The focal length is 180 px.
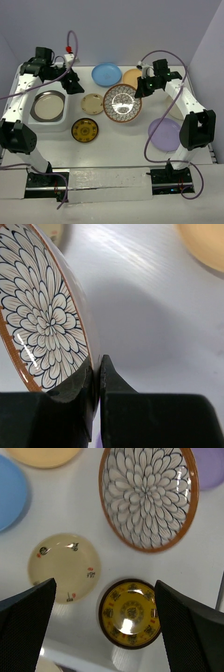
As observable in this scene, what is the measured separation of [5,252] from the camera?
179mm

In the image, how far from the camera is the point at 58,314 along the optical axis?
0.18m

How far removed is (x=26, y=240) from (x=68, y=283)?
0.285 ft

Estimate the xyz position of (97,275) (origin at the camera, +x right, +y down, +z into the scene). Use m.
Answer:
(-0.024, -0.097, 0.293)

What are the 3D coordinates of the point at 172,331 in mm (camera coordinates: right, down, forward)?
(87, -6, 267)

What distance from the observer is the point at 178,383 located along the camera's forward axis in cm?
27.9

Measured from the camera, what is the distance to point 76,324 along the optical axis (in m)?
0.17

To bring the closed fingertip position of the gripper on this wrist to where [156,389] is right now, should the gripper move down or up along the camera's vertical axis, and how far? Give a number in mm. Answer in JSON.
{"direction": "down", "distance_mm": 66}

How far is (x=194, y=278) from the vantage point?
245 millimetres

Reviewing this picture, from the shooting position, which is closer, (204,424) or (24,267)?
(204,424)

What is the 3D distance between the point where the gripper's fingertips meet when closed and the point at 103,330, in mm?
160

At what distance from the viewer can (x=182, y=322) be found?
0.26 meters

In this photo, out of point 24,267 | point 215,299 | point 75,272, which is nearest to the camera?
point 24,267

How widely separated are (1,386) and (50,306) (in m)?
0.35

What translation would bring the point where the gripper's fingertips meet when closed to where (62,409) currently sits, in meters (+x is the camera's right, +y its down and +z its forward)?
(-0.001, 0.000, -0.105)

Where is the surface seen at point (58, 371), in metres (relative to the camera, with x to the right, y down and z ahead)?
(-0.063, 0.042, 0.217)

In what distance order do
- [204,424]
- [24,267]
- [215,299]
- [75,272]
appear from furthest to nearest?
[75,272] → [215,299] → [24,267] → [204,424]

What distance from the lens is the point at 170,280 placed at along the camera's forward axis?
256 millimetres

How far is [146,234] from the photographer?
25.5 centimetres

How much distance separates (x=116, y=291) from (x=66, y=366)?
14.5 centimetres

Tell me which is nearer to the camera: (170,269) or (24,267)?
(24,267)

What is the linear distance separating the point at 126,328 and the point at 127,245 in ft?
0.41

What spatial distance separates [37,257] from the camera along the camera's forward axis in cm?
16.5

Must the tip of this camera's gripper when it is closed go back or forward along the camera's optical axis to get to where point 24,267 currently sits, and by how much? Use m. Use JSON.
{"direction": "forward", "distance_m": 0.034}

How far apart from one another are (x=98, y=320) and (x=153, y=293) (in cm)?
9.9

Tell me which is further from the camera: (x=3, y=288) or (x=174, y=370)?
(x=174, y=370)

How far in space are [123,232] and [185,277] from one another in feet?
0.37
